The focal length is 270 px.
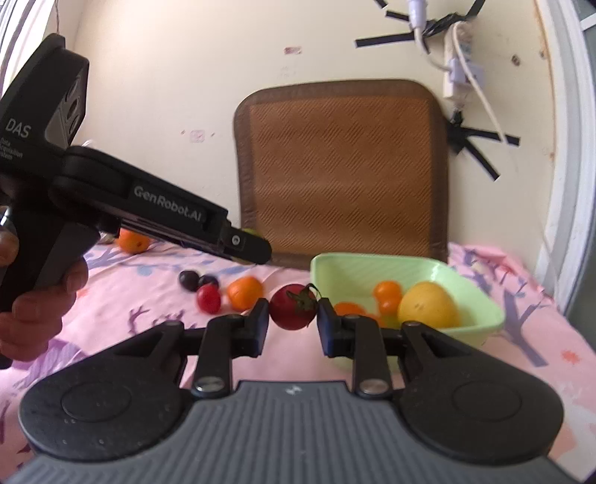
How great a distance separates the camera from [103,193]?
9.4 cm

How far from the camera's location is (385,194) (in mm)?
454

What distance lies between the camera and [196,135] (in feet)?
1.782

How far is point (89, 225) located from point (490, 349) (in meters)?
0.347

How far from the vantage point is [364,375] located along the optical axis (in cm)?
6.0

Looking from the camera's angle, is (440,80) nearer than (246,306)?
No

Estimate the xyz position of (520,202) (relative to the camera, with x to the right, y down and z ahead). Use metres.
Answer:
(0.449, -0.071, 0.403)

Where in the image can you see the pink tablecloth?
[522,357]

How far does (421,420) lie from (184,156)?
2.042 ft

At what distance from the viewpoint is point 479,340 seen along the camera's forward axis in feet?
0.613

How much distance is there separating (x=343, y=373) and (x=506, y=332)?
21.2cm

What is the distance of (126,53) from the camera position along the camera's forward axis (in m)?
0.533

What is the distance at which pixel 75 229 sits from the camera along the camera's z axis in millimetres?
113

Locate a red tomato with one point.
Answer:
[292,306]

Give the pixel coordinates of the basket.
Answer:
(488, 318)

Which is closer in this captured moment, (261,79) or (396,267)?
(396,267)

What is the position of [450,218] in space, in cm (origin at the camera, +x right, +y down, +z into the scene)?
(29.3, -3.8, 45.2)

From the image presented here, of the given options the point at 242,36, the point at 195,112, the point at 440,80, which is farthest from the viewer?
the point at 195,112

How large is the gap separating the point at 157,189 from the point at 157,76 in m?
0.618

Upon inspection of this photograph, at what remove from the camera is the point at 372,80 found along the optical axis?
0.420 meters
